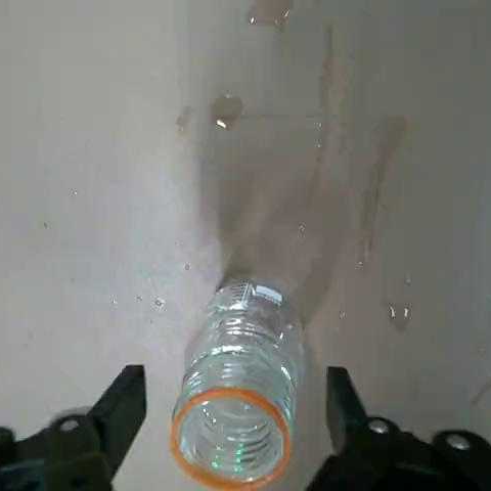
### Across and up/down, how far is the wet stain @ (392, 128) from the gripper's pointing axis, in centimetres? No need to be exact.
Move the gripper 7 centimetres right and 11 centimetres up.

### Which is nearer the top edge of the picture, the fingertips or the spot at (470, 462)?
The fingertips are closer to the top edge than the spot at (470, 462).

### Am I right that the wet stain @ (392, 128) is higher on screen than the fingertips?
Yes.

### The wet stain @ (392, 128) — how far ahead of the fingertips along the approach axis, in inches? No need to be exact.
Approx. 2 inches.

